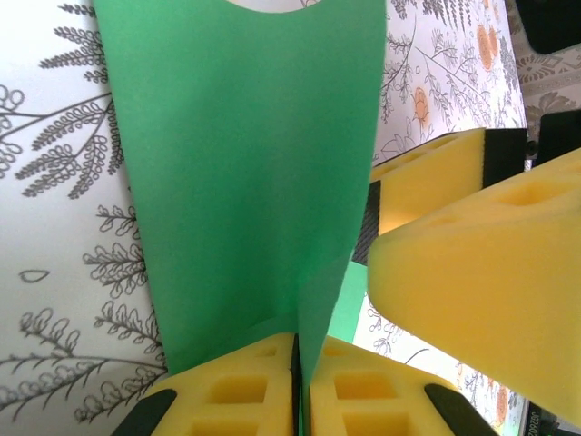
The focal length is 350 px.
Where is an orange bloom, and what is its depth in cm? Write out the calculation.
Position in the image: (483, 38)
Edge pixels: (480, 26), (489, 70)
Span in pixels = √((489 − 480)² + (70 − 26)²) = 45 px
Physical span ≈ 3.9 cm
Distance = focal length × physical span ÷ span in pixels = 350 × 3.9 ÷ 45 = 30.3 cm
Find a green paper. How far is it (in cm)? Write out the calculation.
Position in the image: (247, 108)
Edge pixels: (132, 192), (365, 192)
Span in pixels = 365 − 132 = 233 px
Physical span ≈ 6.0 cm
Distance = focal length × physical span ÷ span in pixels = 350 × 6.0 ÷ 233 = 9.0 cm
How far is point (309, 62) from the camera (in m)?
0.100
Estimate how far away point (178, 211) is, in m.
0.083
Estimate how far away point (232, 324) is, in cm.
9.1
